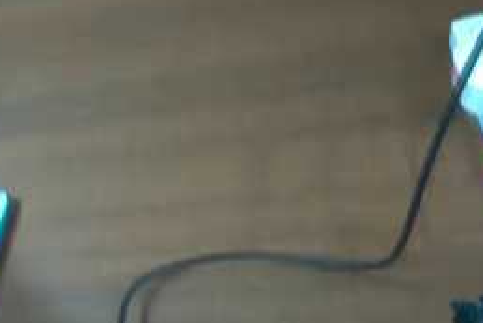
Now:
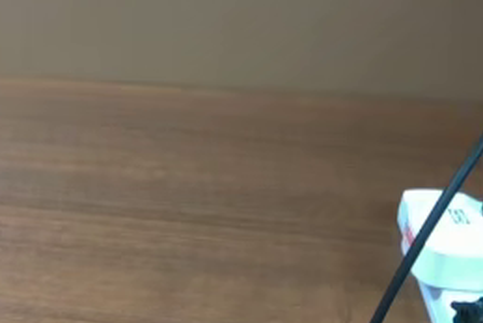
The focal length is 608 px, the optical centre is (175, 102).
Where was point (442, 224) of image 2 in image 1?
[482, 62]
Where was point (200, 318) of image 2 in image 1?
[289, 181]
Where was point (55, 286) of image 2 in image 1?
[167, 181]
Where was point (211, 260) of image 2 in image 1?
[289, 128]
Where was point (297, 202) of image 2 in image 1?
[355, 53]
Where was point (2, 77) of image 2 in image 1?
out of view
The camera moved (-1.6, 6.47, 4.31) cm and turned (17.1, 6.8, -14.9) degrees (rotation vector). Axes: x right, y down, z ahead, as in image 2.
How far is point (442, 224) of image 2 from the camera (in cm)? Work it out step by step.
Match in image 1: (482, 62)
Lens distortion: small
With the camera's turn undone = (482, 62) rotated by (-17.1, -6.8, 14.9) degrees = (384, 313)
Disparity in y = 313 − 224 = 89 px
Pixels from centre = 313 − 102 = 211 px
Depth = (focal length × move down − pixels from centre × move ahead) ÷ disparity = (608 × 6.47 − 211 × 4.31) ÷ 89 = (3933.76 − 909.41) ÷ 89 = 3024.35 ÷ 89 = 34.0 cm
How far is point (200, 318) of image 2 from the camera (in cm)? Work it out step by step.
Match in image 1: (289, 181)
Lens distortion: small
With the camera's turn undone = (289, 181) rotated by (-17.1, -6.8, 14.9) degrees = (172, 395)
Disparity in y = 395 − 318 = 77 px
Pixels from centre = 395 − 102 = 293 px
Depth = (focal length × move down − pixels from centre × move ahead) ÷ disparity = (608 × 6.47 − 293 × 4.31) ÷ 77 = (3933.76 − 1262.83) ÷ 77 = 2670.93 ÷ 77 = 34.7 cm
